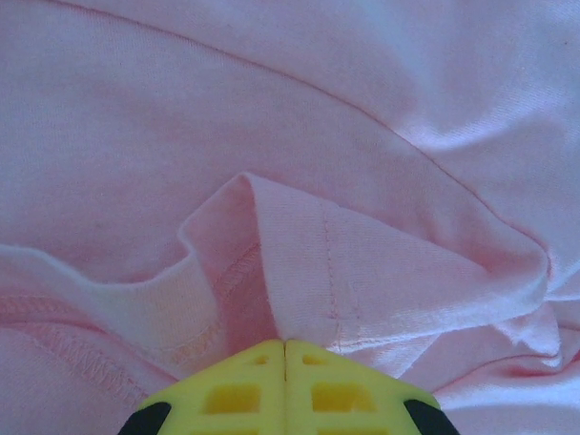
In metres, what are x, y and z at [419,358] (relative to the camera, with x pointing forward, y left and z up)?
(0.120, -0.041, -0.045)

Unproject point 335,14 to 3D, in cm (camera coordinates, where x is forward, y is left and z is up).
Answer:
(9.7, -1.2, 5.3)

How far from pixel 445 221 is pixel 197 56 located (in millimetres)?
83

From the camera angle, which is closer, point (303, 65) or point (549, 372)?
point (303, 65)

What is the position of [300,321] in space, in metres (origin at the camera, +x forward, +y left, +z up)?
(0.092, -0.003, -0.025)

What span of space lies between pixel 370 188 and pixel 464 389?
2.92 inches

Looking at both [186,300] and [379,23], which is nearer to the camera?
[186,300]

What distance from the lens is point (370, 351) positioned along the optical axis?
10.4cm

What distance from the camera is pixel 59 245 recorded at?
9.8cm

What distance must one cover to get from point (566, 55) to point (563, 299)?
0.248 feet

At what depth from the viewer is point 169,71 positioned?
0.315ft

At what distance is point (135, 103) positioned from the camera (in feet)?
0.32

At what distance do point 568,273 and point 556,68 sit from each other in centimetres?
6.2

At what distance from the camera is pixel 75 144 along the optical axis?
0.322 feet

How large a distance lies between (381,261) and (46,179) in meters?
0.09

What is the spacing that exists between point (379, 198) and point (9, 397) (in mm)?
105

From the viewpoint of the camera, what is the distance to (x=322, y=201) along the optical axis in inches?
4.03

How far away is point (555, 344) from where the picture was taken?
0.396ft

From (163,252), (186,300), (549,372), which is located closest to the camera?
(186,300)

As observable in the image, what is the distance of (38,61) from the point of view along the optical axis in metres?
0.09

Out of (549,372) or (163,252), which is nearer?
(163,252)

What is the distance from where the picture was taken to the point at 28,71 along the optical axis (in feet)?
0.31

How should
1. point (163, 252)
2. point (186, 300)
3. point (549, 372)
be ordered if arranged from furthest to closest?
point (549, 372)
point (163, 252)
point (186, 300)
